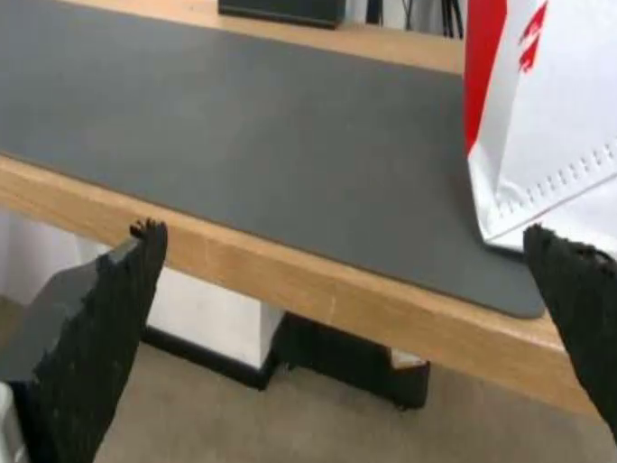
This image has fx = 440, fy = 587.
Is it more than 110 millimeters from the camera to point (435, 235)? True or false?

true

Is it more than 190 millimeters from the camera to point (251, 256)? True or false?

true

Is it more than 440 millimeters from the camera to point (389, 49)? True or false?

true

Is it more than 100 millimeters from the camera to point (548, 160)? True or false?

true

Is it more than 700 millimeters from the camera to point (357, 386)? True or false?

true

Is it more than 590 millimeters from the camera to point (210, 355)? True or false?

true

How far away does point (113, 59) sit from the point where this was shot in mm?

about 492 millimeters

